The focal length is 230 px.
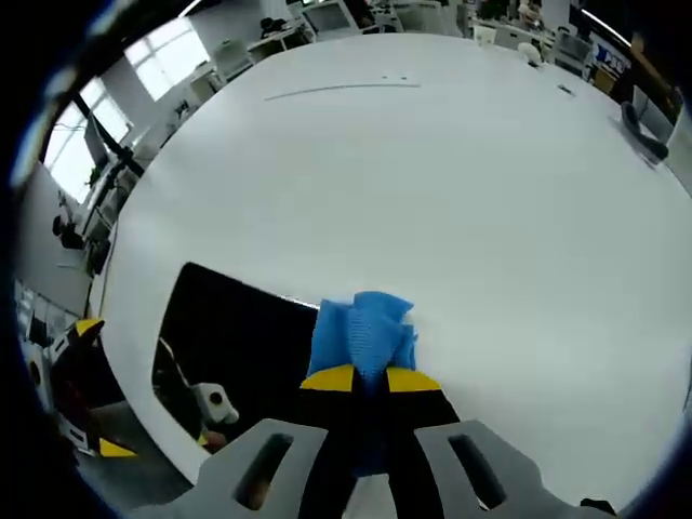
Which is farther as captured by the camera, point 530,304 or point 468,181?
point 468,181

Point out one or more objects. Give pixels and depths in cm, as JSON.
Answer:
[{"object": "blue cleaning cloth", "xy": [364, 330], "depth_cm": 10.9}]

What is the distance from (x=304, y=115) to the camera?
0.274 meters

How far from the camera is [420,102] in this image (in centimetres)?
24.2

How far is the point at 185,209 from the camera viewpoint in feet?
0.813

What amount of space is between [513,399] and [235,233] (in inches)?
10.82

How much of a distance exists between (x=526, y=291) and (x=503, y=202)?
0.079 m

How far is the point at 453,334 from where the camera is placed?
134 millimetres

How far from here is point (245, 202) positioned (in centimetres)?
21.8

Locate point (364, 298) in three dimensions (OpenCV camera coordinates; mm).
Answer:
(4, 18, 120)

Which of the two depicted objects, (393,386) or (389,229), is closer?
(393,386)

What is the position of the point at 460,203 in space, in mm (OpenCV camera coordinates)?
(84, -51, 170)

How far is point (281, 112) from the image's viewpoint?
0.296 meters

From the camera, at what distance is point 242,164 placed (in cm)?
25.1

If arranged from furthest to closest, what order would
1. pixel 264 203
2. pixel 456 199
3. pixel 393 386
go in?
pixel 264 203
pixel 456 199
pixel 393 386

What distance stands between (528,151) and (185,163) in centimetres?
55.2

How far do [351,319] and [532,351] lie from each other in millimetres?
128

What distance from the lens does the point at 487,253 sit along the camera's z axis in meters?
0.150
